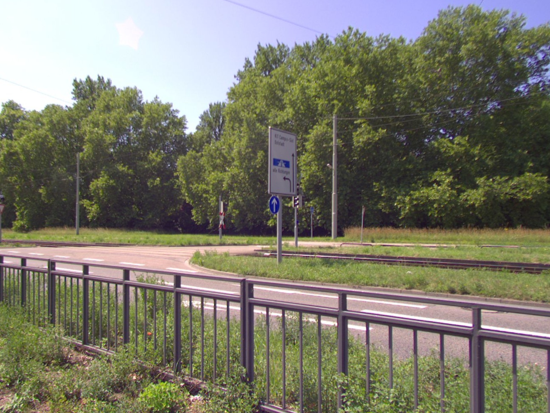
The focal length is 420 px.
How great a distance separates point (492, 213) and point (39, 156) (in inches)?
2360

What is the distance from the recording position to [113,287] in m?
10.0

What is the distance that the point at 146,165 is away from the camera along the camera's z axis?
63.6 metres

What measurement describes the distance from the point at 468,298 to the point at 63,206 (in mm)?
66009

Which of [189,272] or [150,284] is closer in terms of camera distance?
[150,284]

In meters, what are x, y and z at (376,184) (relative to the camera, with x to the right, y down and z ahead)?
(9.51, -2.01, 42.26)

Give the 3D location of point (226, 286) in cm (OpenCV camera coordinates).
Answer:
(-132, 209, 1134)

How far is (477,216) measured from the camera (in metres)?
40.9

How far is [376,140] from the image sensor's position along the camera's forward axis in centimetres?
4077

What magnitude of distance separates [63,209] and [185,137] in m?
23.4

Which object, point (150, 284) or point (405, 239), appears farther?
point (405, 239)

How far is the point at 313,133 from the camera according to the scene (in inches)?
1676

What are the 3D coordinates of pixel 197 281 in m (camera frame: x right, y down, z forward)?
(-2.25, 2.12, 12.06)

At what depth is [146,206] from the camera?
202 feet

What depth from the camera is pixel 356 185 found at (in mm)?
45101

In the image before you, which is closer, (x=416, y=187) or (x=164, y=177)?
(x=416, y=187)

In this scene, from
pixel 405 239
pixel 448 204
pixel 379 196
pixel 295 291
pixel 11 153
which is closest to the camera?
pixel 295 291

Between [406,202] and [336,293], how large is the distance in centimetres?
3049

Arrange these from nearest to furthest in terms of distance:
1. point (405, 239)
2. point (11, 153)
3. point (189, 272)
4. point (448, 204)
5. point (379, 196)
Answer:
point (189, 272), point (405, 239), point (448, 204), point (379, 196), point (11, 153)

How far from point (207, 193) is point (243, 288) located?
42.1m

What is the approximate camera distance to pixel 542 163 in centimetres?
4243

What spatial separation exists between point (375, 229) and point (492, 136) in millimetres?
16455

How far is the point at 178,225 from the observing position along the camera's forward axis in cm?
6765
